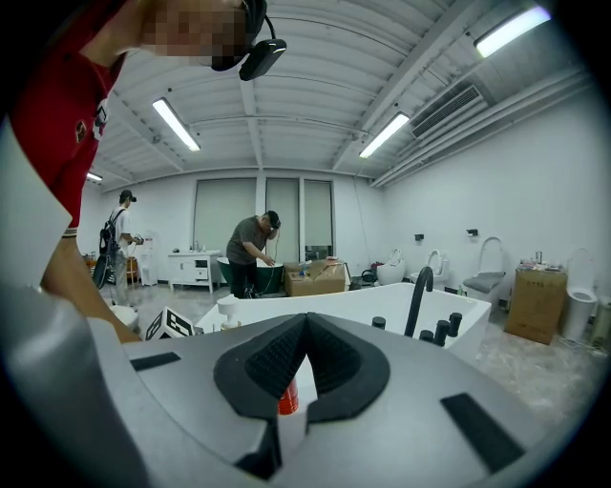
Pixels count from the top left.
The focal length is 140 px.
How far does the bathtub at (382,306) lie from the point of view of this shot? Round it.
The bathtub at (382,306) has a depth from the camera of 1.0 m.
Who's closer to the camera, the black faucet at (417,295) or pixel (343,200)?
The black faucet at (417,295) and pixel (343,200) differ in depth, and the closer of them is the black faucet at (417,295).
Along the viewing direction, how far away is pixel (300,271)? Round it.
The distance between the lens and pixel (300,271) is 2.5 m.
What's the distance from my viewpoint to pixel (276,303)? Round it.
Pixel (276,303) lies at roughly 0.9 m from the camera.
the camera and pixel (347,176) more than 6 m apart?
No.
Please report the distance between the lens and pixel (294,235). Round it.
Looking through the camera, pixel (294,235) is about 3.5 m away.
